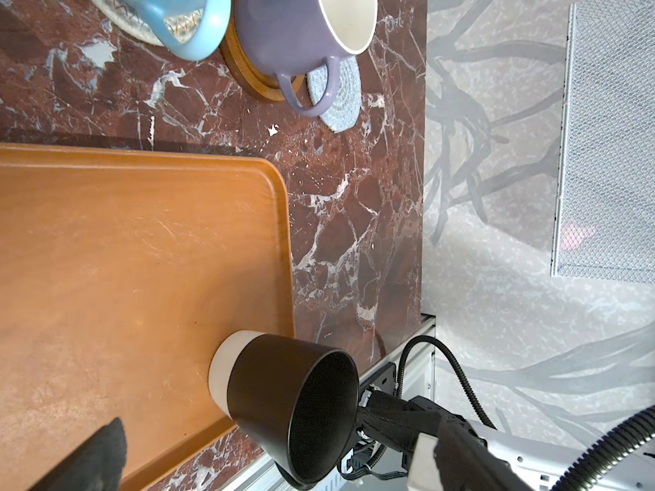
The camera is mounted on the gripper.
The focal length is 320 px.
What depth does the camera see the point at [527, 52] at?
0.617m

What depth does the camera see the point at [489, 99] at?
0.653m

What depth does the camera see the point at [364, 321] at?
0.490m

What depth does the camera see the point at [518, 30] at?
0.620m

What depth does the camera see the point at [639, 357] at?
0.578m

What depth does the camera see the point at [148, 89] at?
0.217m

